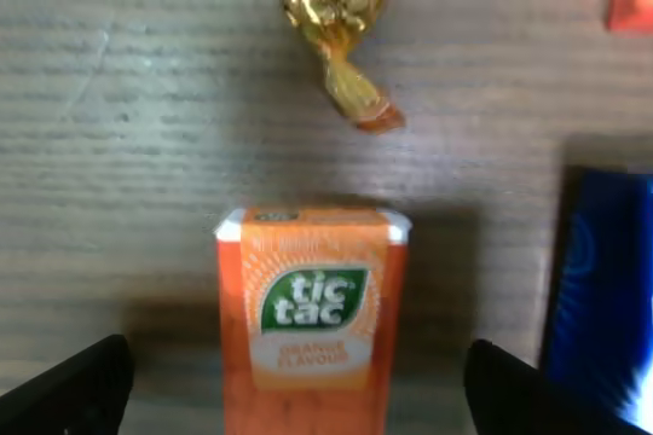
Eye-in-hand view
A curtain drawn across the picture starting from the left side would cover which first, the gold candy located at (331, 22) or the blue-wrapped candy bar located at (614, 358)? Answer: the gold candy
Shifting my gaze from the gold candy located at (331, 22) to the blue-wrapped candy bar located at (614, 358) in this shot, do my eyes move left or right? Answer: right
